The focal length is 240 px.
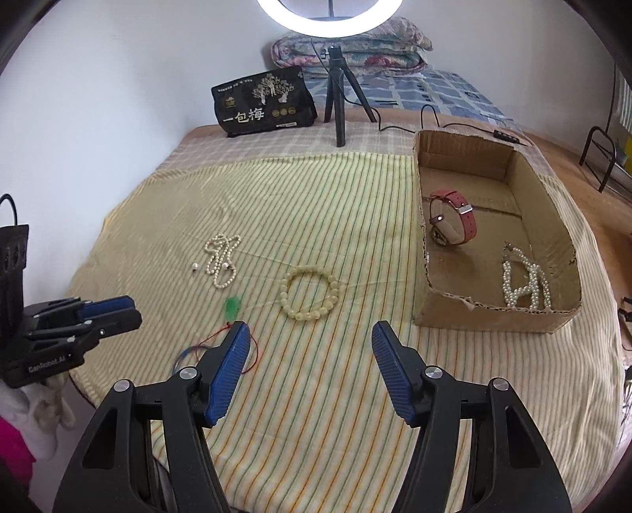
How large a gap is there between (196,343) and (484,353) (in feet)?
0.915

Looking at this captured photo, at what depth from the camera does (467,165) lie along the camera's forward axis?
285mm

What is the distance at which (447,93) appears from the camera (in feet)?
2.120

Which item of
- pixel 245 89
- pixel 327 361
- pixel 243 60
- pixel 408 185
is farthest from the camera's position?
pixel 243 60

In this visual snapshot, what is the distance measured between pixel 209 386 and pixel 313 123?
22.12 inches

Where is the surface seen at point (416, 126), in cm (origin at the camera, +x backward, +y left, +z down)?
(-42.1, -22.2, -28.7)

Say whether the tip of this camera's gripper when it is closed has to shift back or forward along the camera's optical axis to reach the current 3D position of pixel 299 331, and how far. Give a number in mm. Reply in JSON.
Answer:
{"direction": "forward", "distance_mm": 85}

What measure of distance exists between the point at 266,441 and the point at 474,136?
1.412 feet

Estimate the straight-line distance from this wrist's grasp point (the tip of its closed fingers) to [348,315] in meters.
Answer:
0.092

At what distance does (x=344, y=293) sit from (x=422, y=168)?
231 millimetres

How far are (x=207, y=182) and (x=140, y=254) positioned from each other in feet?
0.588

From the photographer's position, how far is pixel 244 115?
0.486m

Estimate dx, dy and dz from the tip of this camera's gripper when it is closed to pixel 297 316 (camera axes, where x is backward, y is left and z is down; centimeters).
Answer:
(-9.2, 1.3, 1.4)

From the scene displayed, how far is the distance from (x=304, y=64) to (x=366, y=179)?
3.219ft

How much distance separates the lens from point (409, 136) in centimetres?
39.7

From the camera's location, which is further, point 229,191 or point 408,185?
point 229,191

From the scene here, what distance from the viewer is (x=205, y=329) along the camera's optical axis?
0.762 feet

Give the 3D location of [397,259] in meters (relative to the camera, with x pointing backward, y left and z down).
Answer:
(-0.238, -0.089, -0.003)

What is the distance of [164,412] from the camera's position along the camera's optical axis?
5.1 cm

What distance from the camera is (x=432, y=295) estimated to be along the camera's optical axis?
0.151 m

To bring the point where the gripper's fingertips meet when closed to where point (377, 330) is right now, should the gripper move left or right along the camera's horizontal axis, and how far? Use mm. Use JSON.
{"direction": "right", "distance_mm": 30}

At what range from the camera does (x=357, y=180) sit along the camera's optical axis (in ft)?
1.074

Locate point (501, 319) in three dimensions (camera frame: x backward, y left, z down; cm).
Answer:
(-13.9, -14.5, 4.3)

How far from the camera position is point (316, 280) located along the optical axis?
9.57 inches

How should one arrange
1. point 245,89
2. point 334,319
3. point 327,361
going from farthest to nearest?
point 245,89 > point 334,319 > point 327,361

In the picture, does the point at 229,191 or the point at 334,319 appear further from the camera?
the point at 229,191
